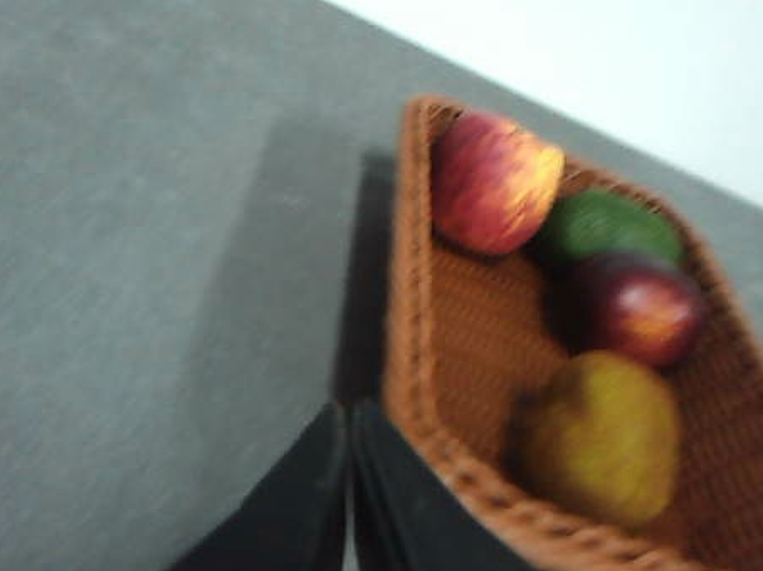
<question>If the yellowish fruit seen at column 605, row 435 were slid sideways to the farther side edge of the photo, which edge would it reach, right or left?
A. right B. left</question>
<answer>B.</answer>
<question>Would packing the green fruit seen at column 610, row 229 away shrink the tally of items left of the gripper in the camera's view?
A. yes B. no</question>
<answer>B.</answer>
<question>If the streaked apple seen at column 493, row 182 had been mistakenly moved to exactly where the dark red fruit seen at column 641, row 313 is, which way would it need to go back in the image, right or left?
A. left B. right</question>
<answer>A.</answer>
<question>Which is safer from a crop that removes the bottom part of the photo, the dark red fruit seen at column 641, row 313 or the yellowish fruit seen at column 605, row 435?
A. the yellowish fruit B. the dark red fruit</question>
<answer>B.</answer>
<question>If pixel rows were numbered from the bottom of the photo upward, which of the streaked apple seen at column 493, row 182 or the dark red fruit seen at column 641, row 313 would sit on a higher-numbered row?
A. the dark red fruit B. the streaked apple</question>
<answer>B.</answer>
